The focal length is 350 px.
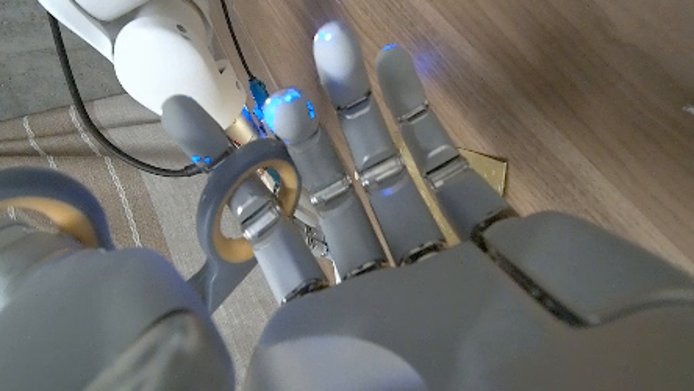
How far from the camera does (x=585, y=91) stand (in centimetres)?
18.3

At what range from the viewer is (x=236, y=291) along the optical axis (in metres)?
0.74

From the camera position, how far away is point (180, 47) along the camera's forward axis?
23.8 cm

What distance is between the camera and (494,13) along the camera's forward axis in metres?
0.21

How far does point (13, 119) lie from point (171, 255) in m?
0.57

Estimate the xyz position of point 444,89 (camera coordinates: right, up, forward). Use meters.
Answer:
(0.072, 0.073, 0.263)

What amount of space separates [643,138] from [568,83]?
0.134 ft

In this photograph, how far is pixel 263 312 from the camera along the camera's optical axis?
2.376ft

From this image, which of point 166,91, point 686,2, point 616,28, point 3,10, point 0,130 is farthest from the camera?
point 0,130

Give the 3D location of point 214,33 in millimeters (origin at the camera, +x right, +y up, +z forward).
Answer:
(-351, 393, 878)

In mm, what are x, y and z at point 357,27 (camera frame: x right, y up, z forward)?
(9, 151, 335)

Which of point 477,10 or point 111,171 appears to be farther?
point 111,171

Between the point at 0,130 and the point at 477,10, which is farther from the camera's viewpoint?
the point at 0,130

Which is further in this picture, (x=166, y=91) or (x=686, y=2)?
(x=166, y=91)

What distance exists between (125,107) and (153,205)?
0.995ft

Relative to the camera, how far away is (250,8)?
0.59m

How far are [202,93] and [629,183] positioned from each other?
276 mm

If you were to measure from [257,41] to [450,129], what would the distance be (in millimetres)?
472

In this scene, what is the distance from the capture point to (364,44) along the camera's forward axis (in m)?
0.33

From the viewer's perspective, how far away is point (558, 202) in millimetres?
213

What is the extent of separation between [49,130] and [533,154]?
3.575 ft

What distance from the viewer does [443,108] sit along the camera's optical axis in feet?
0.88

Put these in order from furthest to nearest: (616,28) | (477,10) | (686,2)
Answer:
(477,10), (616,28), (686,2)
